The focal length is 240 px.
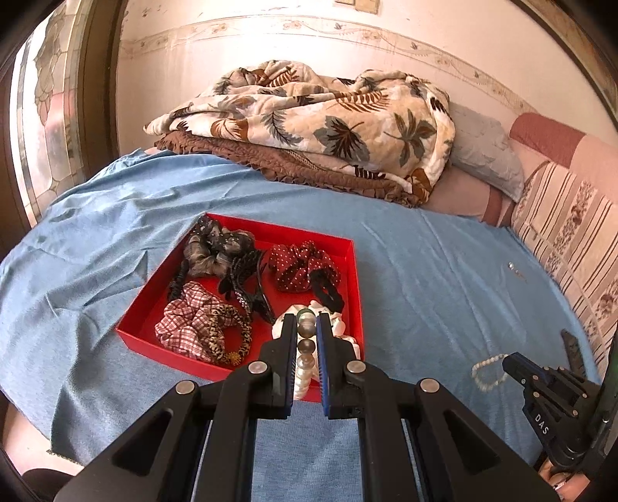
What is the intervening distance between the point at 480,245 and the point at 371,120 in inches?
16.89

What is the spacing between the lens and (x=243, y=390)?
6.7cm

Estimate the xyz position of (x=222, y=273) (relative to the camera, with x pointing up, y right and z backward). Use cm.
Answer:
(-1.8, -10.3, -27.5)

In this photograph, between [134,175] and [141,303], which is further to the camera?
[134,175]

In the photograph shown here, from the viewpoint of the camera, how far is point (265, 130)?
52.2 cm

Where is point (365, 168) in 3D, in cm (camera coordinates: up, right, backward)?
(23.4, 15.0, -57.4)

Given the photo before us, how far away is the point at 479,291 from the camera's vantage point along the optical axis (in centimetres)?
36.4

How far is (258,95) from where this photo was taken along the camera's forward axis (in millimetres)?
542

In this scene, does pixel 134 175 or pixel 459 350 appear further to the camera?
pixel 134 175

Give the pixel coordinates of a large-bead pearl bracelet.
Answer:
[303,367]

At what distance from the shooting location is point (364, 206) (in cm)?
55.0

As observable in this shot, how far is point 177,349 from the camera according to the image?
17.8 cm

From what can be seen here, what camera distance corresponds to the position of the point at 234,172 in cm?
55.1

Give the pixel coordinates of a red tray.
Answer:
[350,278]

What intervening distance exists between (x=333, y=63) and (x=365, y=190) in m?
0.545

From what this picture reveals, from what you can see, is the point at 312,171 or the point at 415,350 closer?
the point at 415,350

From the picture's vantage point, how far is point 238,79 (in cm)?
65.4

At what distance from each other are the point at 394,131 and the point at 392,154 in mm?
62

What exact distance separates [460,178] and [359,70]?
537 millimetres
